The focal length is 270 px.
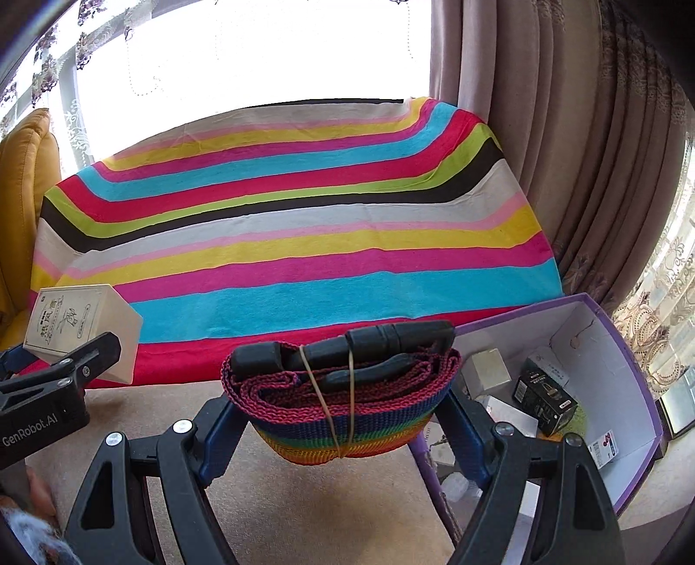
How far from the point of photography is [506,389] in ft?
0.946

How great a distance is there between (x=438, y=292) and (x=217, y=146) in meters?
0.567

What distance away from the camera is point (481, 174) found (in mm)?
364

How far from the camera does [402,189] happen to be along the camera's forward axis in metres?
0.439

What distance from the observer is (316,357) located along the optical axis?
79mm

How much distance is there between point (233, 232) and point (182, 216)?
0.515 feet

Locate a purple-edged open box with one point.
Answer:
[626,348]

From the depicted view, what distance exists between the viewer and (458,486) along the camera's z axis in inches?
8.30

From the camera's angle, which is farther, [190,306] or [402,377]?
[190,306]

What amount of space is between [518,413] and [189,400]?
0.993 ft

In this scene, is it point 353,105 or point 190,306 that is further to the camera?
point 353,105

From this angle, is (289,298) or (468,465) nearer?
(468,465)

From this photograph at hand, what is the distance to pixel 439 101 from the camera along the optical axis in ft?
1.377

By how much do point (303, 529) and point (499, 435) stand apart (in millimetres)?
100

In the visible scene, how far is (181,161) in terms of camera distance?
478 mm

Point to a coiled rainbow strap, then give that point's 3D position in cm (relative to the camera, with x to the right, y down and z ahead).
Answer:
(343, 417), at (0.0, 3.2, 6.8)

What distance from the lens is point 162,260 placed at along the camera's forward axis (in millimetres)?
314

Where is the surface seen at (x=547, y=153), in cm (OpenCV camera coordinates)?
(48.7, -34.9, 42.0)

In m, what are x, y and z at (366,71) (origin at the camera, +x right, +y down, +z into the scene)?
(0.061, -0.574, 0.487)

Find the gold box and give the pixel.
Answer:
(78, 326)
